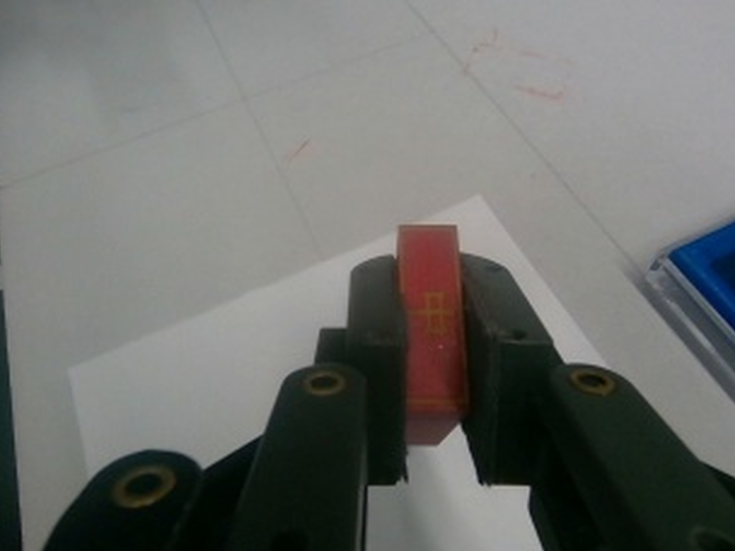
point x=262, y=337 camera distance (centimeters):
17
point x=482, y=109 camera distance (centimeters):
21
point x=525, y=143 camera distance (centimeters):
20
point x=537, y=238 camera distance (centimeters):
18
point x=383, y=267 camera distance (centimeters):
10
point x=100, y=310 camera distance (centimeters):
18
